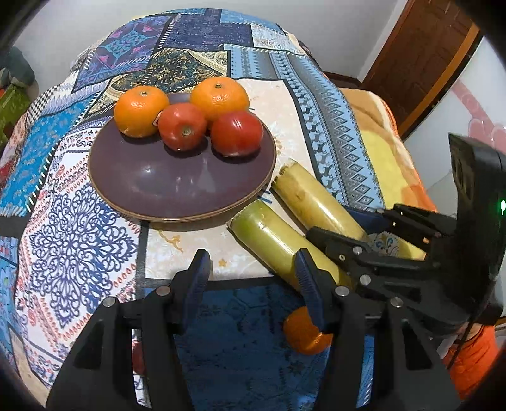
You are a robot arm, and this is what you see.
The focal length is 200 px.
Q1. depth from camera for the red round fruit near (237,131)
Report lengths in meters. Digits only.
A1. 0.162

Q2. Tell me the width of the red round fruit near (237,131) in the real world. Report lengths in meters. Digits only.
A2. 0.048

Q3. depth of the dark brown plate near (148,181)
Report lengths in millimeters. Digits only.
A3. 155

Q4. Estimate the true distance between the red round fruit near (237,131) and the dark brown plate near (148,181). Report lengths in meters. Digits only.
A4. 0.091

